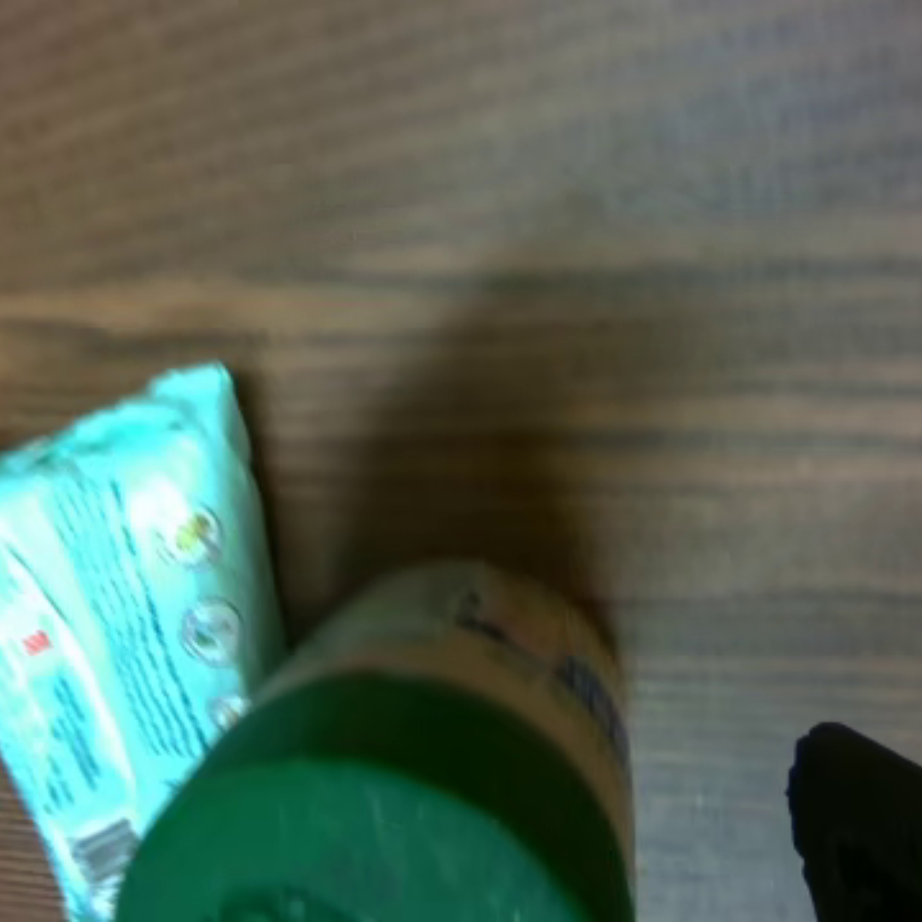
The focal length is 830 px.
> Say whether the teal packet at [98, 528] is less than 4 cm from the pincer tips. Yes or no?
No
